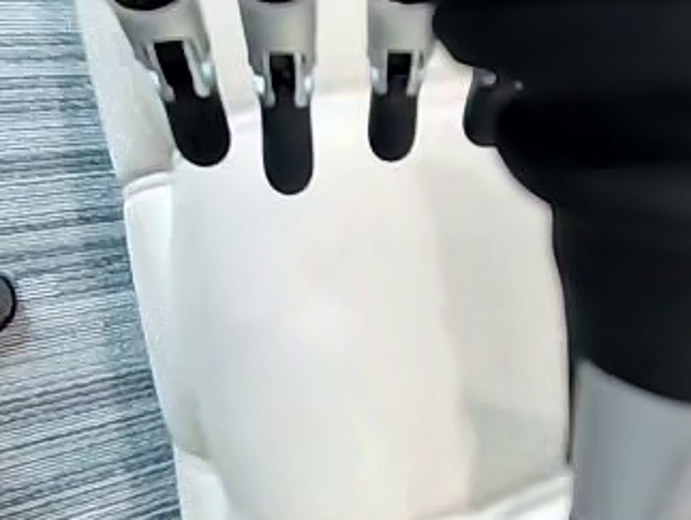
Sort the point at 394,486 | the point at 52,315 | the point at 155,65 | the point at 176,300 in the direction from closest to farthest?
the point at 155,65, the point at 394,486, the point at 176,300, the point at 52,315

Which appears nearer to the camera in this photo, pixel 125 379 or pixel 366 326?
pixel 366 326

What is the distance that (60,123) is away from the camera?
60.7 centimetres

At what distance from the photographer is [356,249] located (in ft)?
0.877

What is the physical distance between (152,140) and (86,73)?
300 mm

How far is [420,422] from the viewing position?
0.266 metres

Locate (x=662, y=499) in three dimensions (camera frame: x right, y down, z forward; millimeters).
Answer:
(34, 26, 68)

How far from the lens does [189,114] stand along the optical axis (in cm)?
15.7

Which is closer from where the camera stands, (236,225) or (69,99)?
(236,225)

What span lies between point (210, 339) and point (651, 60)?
0.950 ft

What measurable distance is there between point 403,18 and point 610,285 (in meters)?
0.095

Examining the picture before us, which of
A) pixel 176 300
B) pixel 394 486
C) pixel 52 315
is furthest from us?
pixel 52 315

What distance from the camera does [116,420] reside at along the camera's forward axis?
0.600 meters

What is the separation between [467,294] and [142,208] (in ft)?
0.794

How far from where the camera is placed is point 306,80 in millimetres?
162

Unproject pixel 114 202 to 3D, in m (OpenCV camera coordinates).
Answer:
(-0.218, -0.054, 0.617)

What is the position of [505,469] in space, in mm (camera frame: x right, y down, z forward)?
(69, 91, 275)

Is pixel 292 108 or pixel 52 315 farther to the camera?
pixel 52 315

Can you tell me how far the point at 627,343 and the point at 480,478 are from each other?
8.88 inches

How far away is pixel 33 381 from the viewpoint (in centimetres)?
57.1

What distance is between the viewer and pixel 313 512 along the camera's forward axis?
10.98 inches

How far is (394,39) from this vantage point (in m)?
0.148
